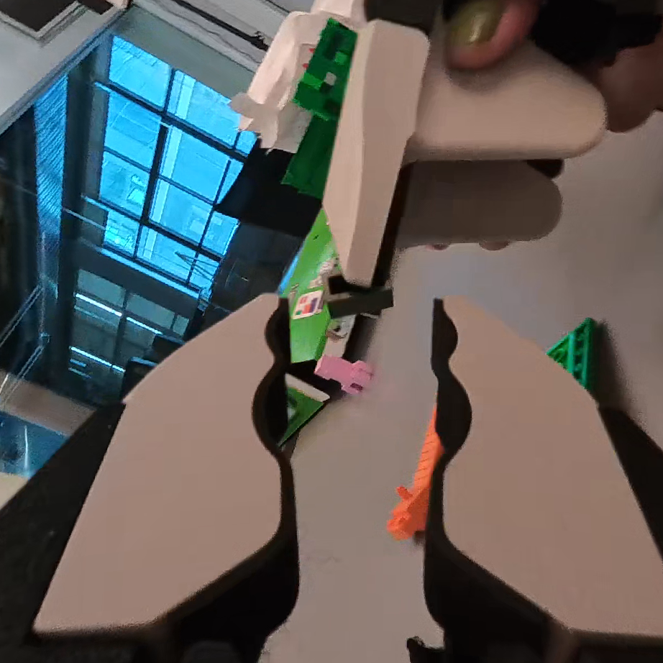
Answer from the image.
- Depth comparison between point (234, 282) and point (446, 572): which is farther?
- Point (234, 282).
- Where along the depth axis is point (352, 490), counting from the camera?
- 36.5 cm.
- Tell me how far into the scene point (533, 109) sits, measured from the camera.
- 13.0 cm.
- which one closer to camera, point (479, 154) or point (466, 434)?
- Point (466, 434).
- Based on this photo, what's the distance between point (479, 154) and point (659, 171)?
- 12.3 cm.
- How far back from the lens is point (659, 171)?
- 21.1 cm.
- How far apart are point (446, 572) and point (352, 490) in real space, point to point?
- 30.3 cm.
